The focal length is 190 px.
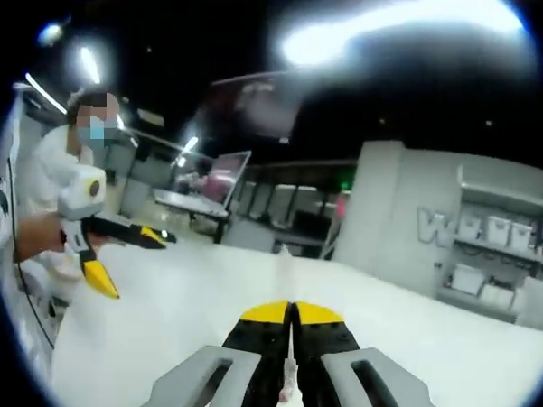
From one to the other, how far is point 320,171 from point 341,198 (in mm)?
1137

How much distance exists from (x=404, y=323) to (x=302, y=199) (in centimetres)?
390.8

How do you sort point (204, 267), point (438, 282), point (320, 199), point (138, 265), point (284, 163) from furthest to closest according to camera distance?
point (284, 163) → point (320, 199) → point (438, 282) → point (204, 267) → point (138, 265)

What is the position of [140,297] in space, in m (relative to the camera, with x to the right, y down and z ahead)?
(-0.201, 0.137, 0.212)

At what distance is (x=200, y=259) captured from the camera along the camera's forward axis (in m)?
0.498

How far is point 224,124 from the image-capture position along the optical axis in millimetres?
789

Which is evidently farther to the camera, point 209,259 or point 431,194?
point 431,194

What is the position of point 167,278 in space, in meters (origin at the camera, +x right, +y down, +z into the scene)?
(-0.206, 0.143, 0.314)

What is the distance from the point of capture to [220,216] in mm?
680

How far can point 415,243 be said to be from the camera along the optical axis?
7.364 ft

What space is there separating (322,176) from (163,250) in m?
3.864

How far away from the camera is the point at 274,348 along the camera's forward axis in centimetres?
6.2

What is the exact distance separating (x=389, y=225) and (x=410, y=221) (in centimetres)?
36.4

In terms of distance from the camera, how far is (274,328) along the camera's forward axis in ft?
0.253

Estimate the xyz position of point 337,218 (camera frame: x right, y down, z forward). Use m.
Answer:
(1.083, 0.249, 3.012)

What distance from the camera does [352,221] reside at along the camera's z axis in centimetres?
291.0

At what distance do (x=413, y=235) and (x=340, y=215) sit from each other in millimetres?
1274

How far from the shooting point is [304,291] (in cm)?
50.1

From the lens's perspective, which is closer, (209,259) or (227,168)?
(209,259)

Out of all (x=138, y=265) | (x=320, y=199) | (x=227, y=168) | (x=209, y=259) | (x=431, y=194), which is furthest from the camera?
(x=320, y=199)

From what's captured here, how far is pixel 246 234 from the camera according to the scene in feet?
9.030

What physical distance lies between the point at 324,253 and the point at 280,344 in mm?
3127

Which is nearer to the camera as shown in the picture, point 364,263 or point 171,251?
point 171,251
